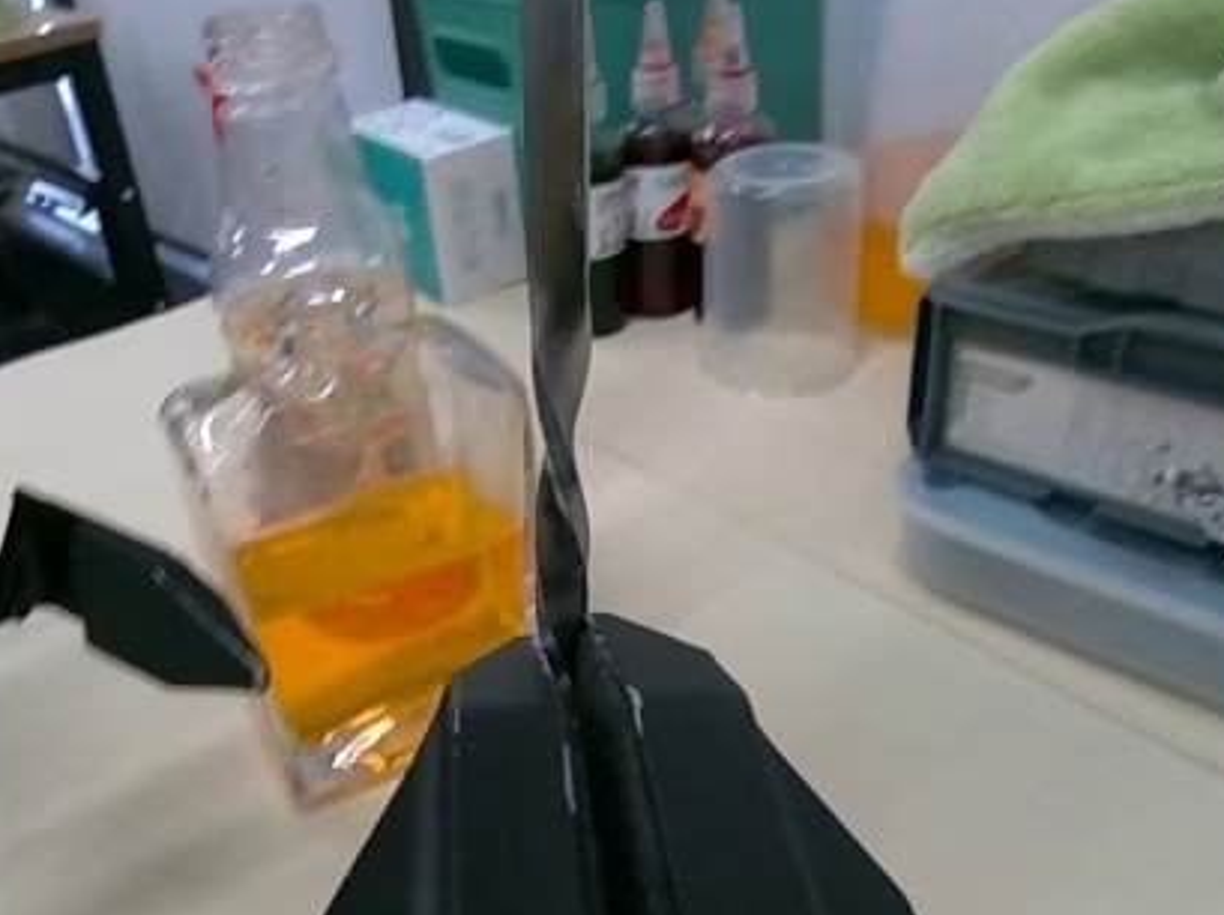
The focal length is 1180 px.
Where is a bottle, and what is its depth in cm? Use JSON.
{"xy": [662, 261], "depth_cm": 57.0}
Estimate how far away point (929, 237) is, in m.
0.37
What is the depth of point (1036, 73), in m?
0.33
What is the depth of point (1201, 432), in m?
0.31
